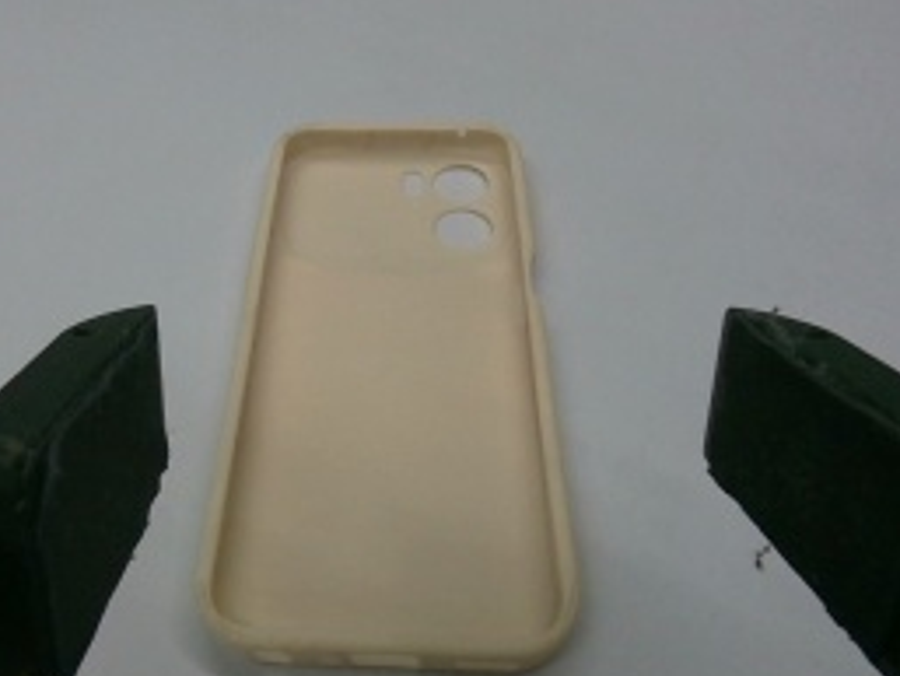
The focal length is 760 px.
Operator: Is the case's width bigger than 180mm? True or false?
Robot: false
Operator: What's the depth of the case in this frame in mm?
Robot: about 197mm
